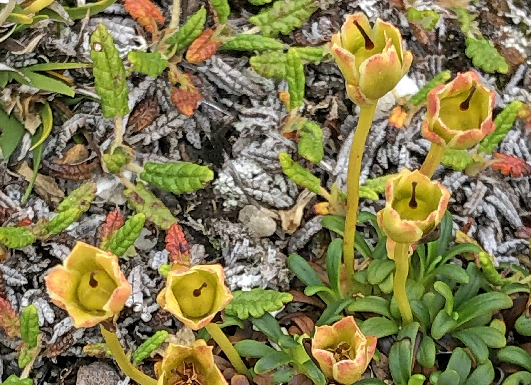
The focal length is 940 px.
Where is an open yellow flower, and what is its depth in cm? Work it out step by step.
Position in the image: (370, 58)
Edges: (358, 12), (379, 97)
Size in pixels = √((379 - 358)² + (97 - 12)²) = 88 px
Actual size ≈ 1.0 cm
Depth = focal length · actual size / size in pixels = 940 · 1.0 / 88 = 10.7 cm
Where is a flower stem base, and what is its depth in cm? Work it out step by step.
Position in the image: (355, 186)
Edges: (351, 285), (364, 104)
Size in pixels = √((364 - 351)² + (285 - 104)²) = 181 px
Actual size ≈ 2.4 cm
Depth = focal length · actual size / size in pixels = 940 · 2.4 / 181 = 12.5 cm
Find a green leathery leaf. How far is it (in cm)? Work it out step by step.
Position in the image: (108, 74)
Edges: (99, 25), (118, 115)
Size in pixels = √((118 - 99)² + (115 - 25)²) = 92 px
Actual size ≈ 1.4 cm
Depth = focal length · actual size / size in pixels = 940 · 1.4 / 92 = 14.3 cm
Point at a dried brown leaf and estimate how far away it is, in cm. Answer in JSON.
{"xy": [42, 184], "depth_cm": 14.8}
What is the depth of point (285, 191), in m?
0.150
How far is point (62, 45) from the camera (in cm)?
15.3
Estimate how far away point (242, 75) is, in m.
0.157
